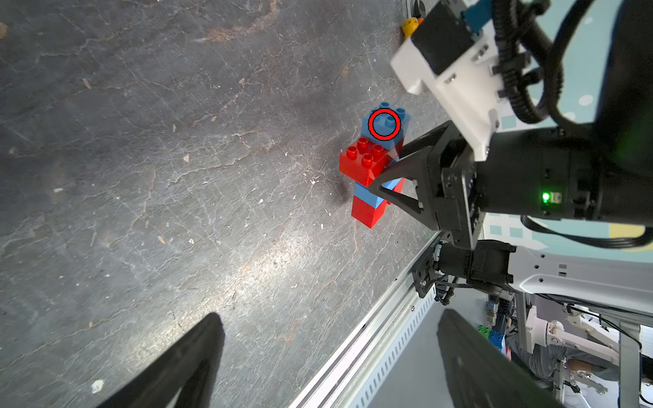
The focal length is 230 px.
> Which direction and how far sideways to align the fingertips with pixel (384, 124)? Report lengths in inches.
1.9 in right
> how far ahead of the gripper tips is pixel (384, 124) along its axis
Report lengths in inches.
approximately 5.6 in
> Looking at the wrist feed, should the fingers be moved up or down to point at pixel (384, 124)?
up
